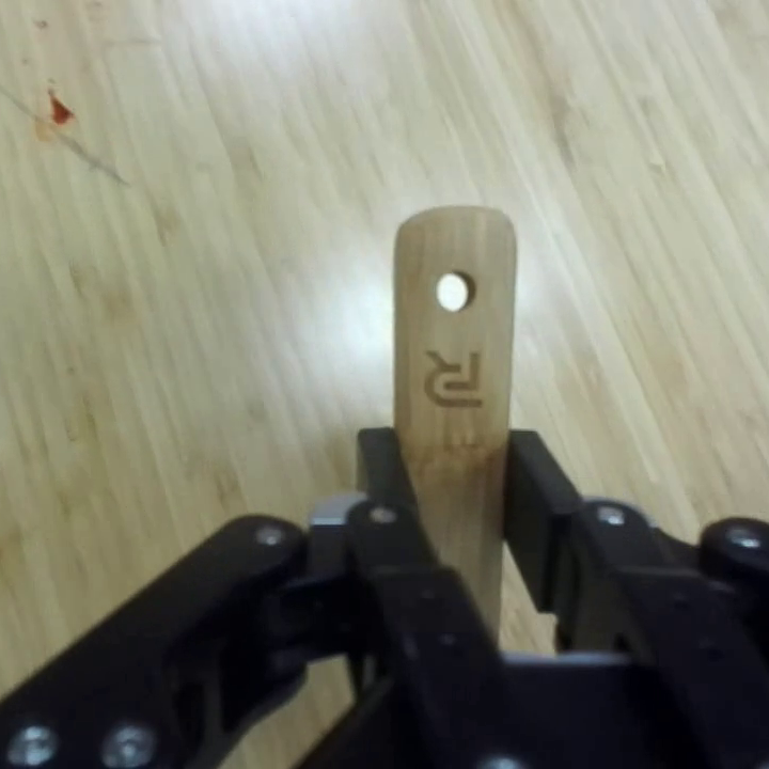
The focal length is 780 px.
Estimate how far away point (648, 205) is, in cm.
27.0
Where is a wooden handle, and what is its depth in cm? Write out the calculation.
Pixel: (455, 244)
Edge pixels: (394, 417), (508, 417)
Size in pixels = 508 − 394 = 114 px
Real size ≈ 2.3 cm
Depth = focal length × real size ÷ size in pixels = 780 × 2.3 ÷ 114 = 15.7 cm
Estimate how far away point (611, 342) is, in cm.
26.0
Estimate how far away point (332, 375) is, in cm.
25.8
